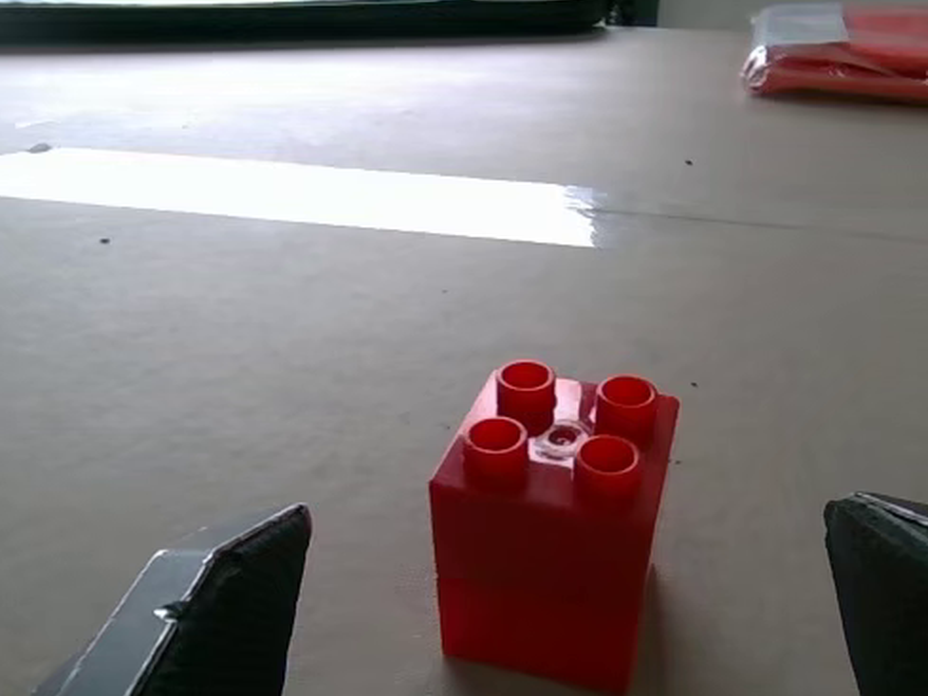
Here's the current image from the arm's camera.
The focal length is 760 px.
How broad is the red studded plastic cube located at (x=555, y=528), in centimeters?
approximately 3.4 cm
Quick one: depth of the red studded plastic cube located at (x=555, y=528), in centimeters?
approximately 11.3 cm
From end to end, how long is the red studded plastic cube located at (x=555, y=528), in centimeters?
approximately 5.1 cm
